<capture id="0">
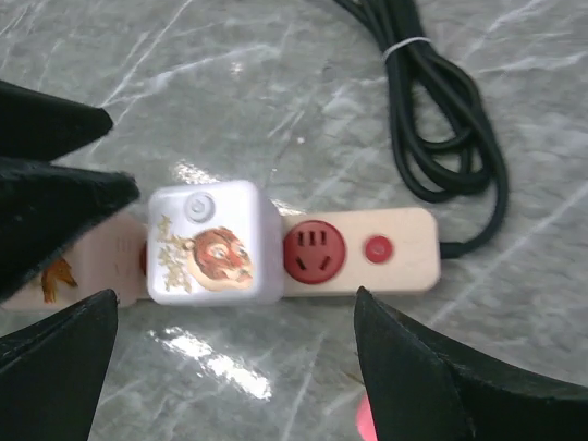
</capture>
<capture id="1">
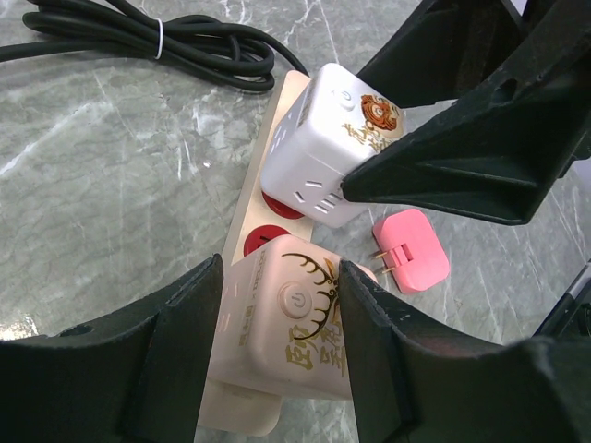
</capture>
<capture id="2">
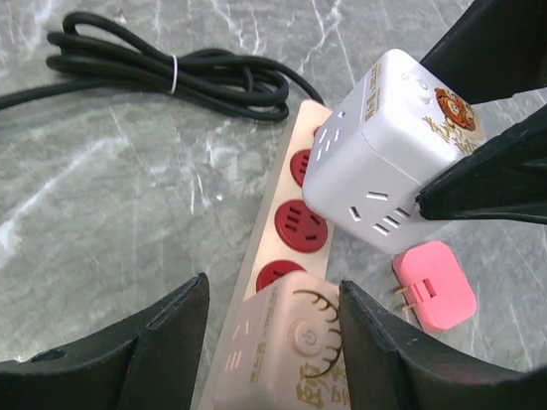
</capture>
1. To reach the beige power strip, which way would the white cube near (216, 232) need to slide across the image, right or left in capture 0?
Right.
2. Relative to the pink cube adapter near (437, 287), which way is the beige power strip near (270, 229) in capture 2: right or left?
Left.
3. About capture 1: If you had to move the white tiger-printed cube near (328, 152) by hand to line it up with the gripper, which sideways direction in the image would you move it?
Left.
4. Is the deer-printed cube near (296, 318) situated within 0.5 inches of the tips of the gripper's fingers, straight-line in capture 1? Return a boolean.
False
